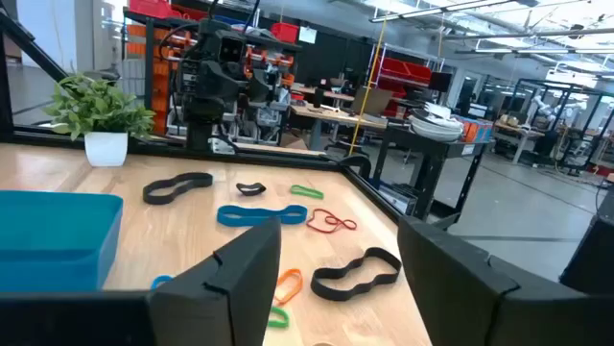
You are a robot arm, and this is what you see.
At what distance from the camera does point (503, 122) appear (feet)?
about 16.3 ft
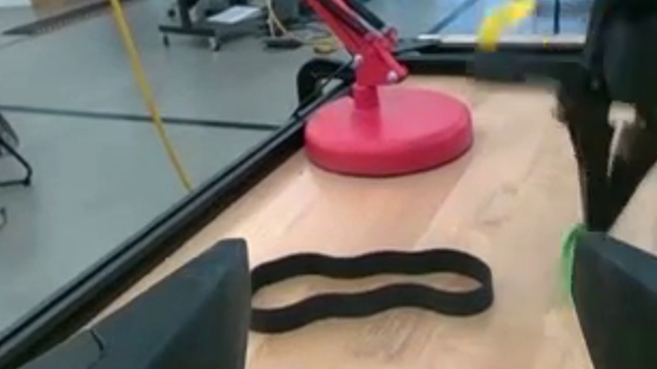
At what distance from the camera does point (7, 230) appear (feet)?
about 7.7 ft
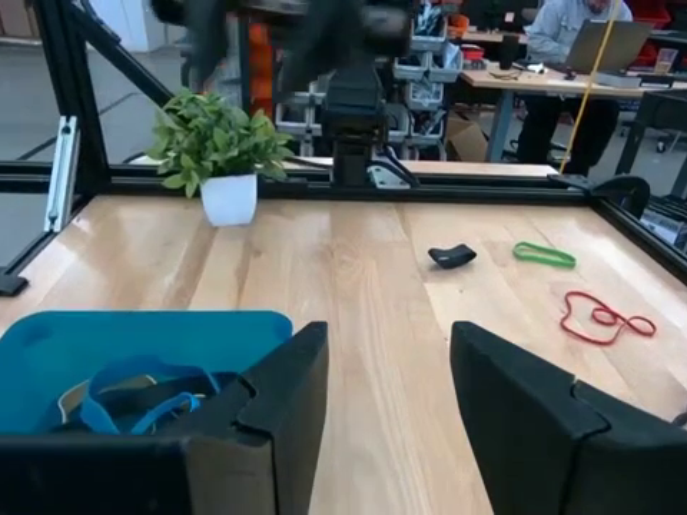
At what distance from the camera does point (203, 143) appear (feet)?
about 1.7 ft
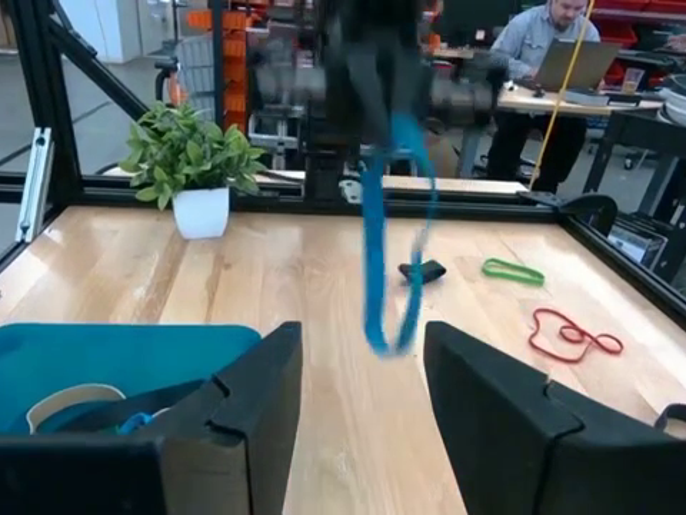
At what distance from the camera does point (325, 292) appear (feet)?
about 1.6 ft
